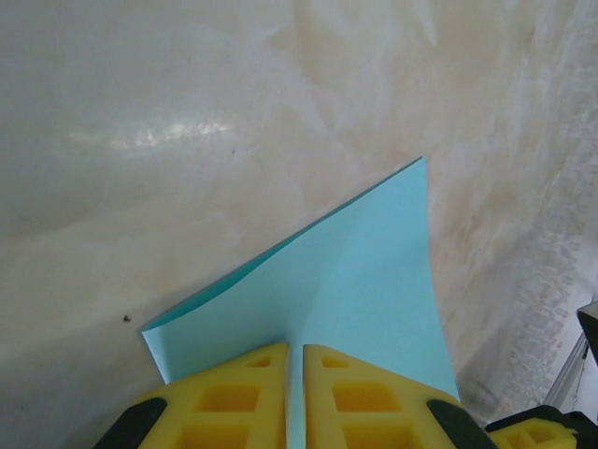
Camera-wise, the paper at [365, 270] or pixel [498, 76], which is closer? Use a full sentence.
Weighing the paper at [365, 270] against pixel [498, 76] for camera distance, the nearer is the paper at [365, 270].

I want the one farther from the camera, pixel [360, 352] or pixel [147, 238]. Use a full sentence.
Seen from the camera, of pixel [360, 352] and pixel [147, 238] the further one is pixel [360, 352].

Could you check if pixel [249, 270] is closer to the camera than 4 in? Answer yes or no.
Yes

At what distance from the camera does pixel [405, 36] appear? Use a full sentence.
Pixel [405, 36] lies at roughly 3.9 in from the camera.

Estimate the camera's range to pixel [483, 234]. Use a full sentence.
Seen from the camera, pixel [483, 234] lies at a depth of 6.7 in.

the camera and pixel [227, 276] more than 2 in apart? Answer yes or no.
Yes

